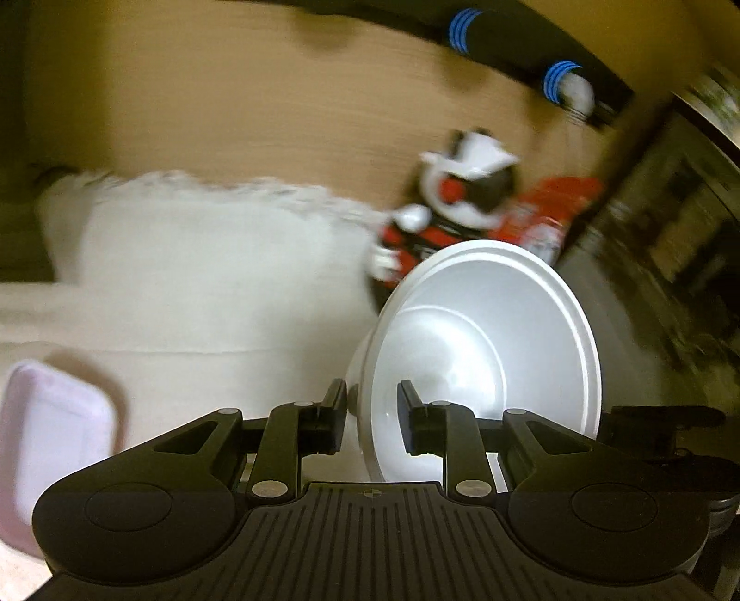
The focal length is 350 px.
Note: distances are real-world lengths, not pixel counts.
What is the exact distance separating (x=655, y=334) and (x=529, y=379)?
31.6cm

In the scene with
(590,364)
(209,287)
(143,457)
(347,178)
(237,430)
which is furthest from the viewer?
(347,178)

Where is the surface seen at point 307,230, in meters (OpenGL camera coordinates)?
(-0.075, 0.085, -0.394)

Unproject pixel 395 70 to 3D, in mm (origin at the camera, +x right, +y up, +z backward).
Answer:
(24, 235, -291)

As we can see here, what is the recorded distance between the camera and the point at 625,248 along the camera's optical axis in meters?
0.415

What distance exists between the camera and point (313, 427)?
97 mm

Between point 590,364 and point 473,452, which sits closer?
point 473,452

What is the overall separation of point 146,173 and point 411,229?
29.5 cm

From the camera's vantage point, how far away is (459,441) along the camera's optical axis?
8.0 centimetres

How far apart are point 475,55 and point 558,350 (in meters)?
0.281

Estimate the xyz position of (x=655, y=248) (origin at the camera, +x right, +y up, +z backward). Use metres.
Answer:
(0.367, 0.072, -0.332)

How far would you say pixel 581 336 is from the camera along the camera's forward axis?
6.32 inches

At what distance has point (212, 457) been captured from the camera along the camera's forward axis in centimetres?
6.6

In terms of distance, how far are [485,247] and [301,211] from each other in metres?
0.283

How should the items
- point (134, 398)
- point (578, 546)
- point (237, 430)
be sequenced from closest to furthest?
1. point (578, 546)
2. point (237, 430)
3. point (134, 398)

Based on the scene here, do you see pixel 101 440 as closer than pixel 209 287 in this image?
Yes

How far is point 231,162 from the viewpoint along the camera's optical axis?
13.10 inches

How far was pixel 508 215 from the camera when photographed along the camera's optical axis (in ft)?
0.983

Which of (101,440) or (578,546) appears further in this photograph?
(101,440)

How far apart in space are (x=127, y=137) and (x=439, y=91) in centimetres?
33.6

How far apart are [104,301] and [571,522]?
0.390 meters

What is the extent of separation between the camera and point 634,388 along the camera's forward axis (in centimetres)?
35.0

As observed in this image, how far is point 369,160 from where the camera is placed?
37.5cm
